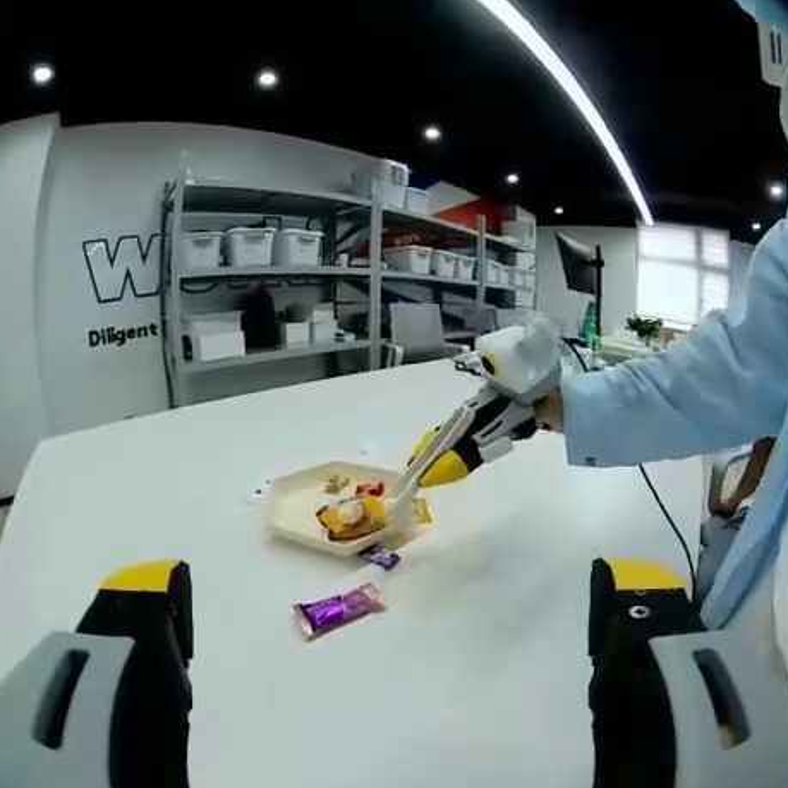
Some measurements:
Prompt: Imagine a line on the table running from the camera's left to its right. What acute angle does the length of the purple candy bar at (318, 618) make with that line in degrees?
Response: 27

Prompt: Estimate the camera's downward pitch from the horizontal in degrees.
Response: 15

